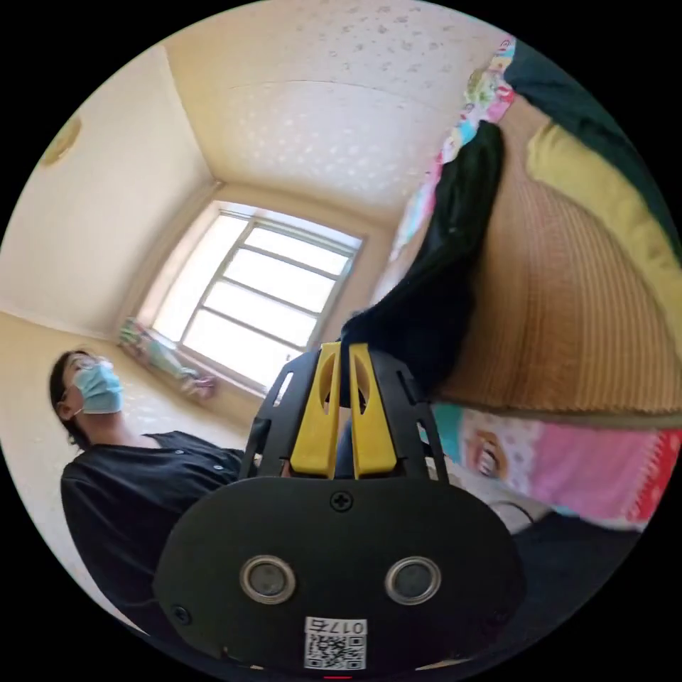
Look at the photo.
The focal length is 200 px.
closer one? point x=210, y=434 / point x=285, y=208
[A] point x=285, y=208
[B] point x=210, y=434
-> B
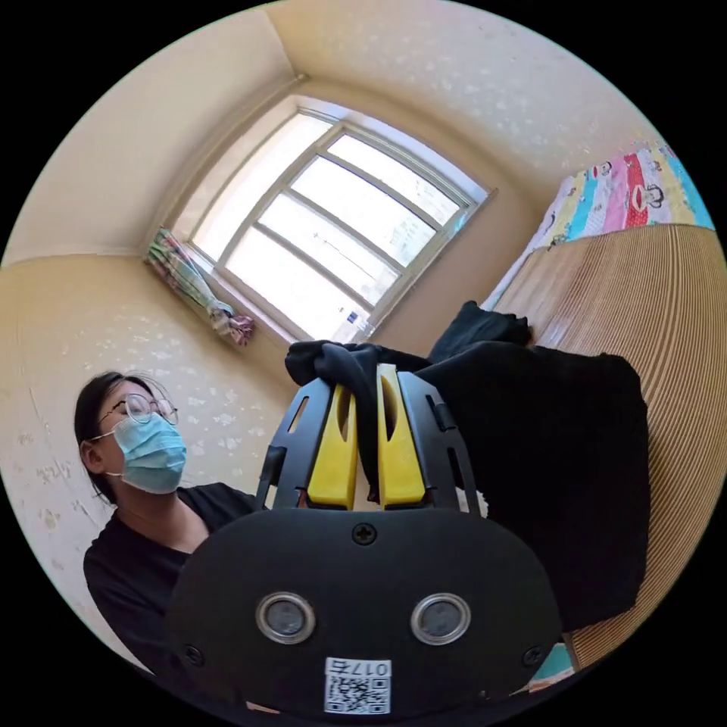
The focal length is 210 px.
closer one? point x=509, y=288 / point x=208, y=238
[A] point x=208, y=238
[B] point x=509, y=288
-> B
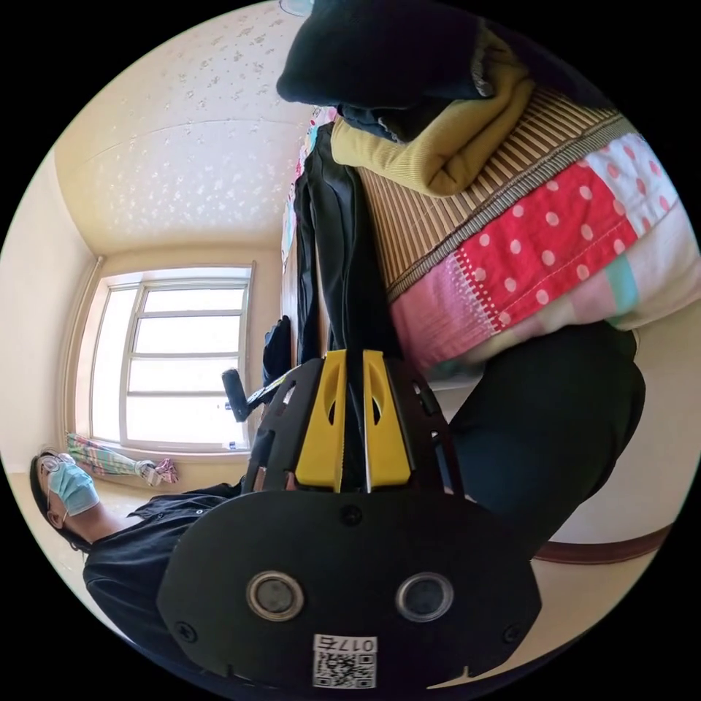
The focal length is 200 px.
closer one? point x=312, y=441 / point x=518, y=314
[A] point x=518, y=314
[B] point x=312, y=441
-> B
